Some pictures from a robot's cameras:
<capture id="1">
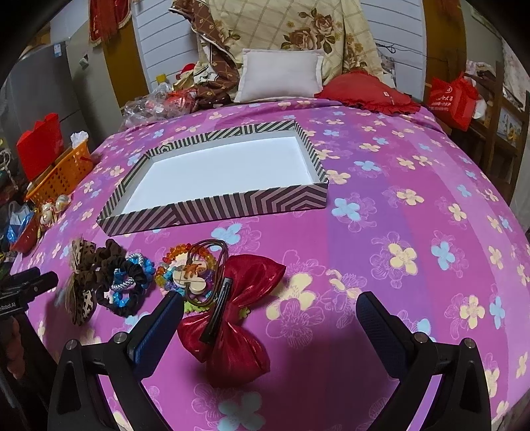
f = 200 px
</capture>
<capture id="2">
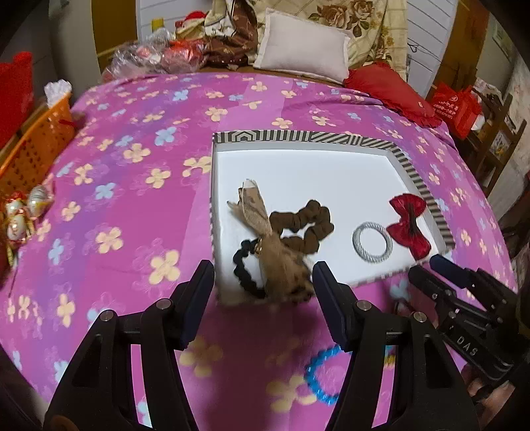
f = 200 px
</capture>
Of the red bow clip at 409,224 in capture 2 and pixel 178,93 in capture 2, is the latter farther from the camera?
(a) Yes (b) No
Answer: a
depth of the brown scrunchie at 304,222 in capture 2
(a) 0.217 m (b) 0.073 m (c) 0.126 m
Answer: a
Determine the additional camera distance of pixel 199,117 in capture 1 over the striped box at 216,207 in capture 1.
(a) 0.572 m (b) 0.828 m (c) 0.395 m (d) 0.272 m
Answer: c
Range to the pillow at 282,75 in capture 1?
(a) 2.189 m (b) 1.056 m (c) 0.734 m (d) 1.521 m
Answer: c
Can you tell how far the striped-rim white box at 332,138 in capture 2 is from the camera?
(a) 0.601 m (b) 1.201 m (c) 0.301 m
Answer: c
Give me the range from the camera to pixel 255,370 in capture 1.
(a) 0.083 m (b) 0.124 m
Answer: b
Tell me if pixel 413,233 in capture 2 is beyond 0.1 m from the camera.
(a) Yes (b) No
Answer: a
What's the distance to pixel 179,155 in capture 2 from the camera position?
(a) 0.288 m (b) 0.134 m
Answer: a
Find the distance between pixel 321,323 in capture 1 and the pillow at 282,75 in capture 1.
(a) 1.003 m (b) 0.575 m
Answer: a
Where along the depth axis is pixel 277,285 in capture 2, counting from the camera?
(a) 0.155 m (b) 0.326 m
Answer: a
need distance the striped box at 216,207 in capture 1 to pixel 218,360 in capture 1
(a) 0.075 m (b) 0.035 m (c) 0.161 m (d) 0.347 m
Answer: c
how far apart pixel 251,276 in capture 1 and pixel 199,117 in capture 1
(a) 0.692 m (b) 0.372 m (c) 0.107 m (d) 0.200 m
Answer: a
